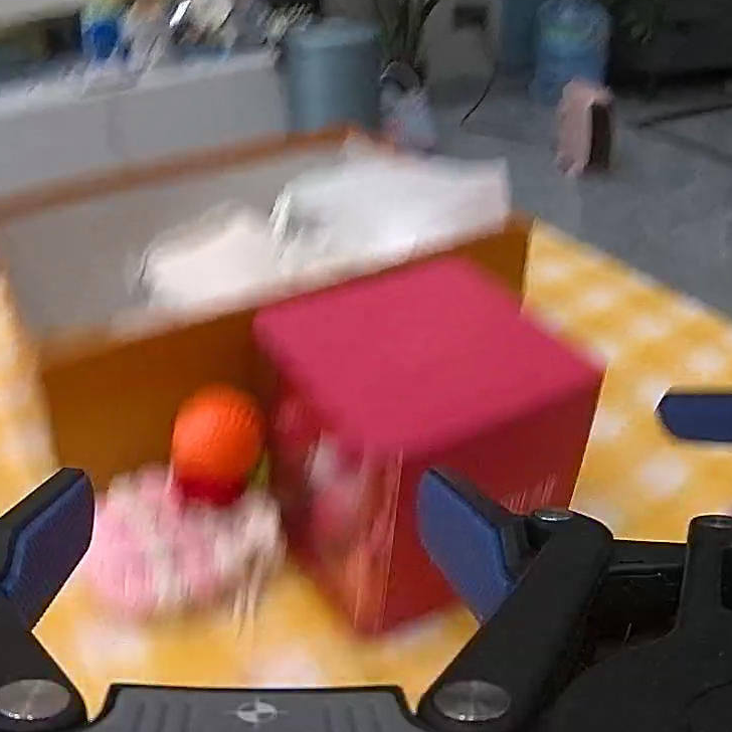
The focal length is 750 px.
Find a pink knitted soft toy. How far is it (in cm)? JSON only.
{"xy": [182, 547], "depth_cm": 34.3}
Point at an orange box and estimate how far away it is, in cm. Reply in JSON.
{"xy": [152, 366], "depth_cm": 35.9}
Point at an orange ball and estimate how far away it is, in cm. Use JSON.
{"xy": [219, 431], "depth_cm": 34.1}
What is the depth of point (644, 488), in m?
0.386
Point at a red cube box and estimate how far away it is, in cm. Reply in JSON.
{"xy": [413, 396], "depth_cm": 29.2}
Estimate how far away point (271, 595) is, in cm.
34.9
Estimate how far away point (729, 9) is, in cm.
265.0
